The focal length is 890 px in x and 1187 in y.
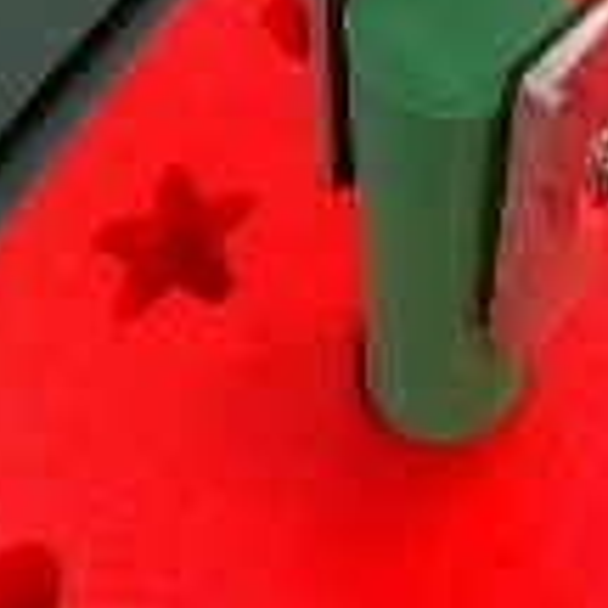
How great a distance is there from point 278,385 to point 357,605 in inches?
1.62

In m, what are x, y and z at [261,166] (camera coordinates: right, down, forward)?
(-0.009, -0.024, 0.213)

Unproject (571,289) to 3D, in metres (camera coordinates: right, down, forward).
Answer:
(0.040, -0.002, 0.131)

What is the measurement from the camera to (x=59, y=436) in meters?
0.182

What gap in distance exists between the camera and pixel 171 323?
0.631ft

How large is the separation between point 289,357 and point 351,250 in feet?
0.082

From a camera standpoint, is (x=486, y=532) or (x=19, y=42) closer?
(x=486, y=532)

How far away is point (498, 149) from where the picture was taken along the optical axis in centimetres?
12.0

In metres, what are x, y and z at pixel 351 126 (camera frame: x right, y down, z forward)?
(0.007, -0.020, 0.133)

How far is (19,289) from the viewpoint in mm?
205

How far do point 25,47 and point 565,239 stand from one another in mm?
262

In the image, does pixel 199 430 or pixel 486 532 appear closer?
pixel 486 532

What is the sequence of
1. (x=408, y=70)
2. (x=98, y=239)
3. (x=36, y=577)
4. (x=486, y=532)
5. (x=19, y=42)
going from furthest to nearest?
(x=19, y=42) > (x=98, y=239) > (x=36, y=577) > (x=486, y=532) > (x=408, y=70)

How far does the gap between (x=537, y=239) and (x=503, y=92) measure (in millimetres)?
16

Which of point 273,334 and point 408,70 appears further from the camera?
point 273,334

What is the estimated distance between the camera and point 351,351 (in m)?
0.180

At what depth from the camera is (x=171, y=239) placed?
0.725ft

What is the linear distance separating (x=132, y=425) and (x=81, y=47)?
0.204 metres

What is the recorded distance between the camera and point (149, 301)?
0.221 m

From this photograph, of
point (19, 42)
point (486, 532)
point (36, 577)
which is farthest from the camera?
point (19, 42)

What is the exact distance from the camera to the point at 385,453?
166 millimetres

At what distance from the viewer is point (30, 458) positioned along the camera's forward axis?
0.180m
